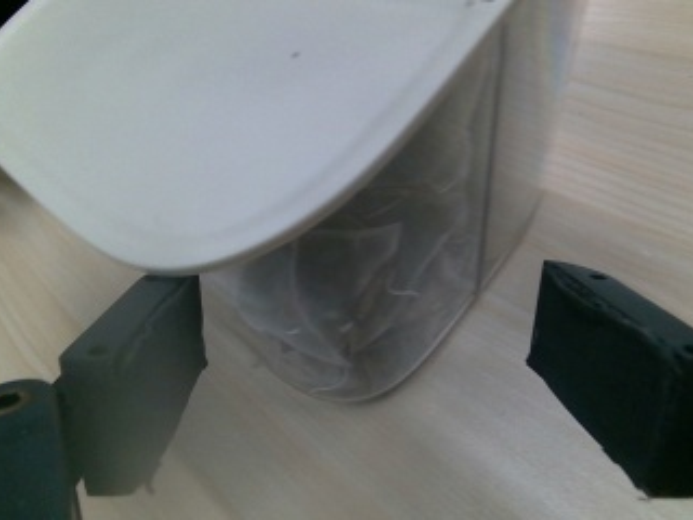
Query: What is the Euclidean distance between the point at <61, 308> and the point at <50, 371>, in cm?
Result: roughly 3.5 cm
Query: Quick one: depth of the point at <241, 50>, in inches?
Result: roughly 4.5 in
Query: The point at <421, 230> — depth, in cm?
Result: roughly 12.1 cm
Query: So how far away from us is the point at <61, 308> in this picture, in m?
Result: roughly 0.232 m
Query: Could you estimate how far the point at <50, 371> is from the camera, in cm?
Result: roughly 21.1 cm
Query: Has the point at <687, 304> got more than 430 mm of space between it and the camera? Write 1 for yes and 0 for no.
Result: 0
